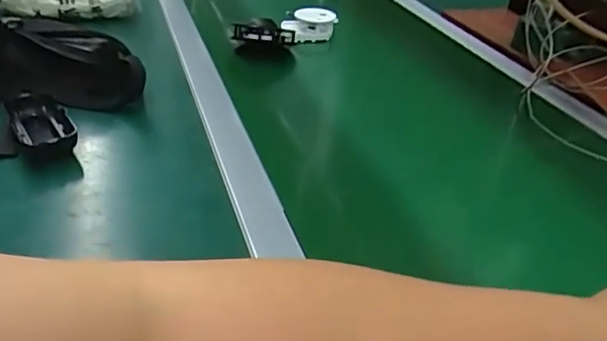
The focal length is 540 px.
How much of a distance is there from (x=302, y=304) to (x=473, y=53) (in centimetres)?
69.4

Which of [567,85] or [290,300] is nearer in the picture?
[290,300]

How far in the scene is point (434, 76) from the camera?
2.856ft

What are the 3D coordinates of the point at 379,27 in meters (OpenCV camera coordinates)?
(0.119, -0.227, 0.881)

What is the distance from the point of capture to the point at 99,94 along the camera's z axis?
61.5 centimetres

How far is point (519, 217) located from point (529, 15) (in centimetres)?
36.1

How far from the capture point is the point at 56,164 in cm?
52.6

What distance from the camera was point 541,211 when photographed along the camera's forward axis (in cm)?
96.5

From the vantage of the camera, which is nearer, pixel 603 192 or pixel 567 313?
pixel 567 313

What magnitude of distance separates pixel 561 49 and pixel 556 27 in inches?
1.47

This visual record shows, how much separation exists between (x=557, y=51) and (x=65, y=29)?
26.28 inches

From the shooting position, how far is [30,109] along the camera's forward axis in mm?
565

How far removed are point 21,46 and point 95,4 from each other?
0.26 m

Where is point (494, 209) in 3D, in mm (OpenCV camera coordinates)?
(344, 71, 1008)

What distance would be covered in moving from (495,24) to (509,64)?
24.0 centimetres

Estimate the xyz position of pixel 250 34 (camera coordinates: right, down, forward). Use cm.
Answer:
(-7.7, -19.3, 77.6)

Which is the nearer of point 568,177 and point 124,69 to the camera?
point 124,69

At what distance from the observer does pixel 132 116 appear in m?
0.61

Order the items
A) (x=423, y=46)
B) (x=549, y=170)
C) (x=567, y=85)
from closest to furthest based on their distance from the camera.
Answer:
(x=567, y=85), (x=423, y=46), (x=549, y=170)

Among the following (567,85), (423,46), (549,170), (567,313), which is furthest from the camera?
(549,170)

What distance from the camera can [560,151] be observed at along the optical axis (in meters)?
0.89

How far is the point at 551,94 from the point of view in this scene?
0.72 m

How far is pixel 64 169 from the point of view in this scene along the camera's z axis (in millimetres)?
528
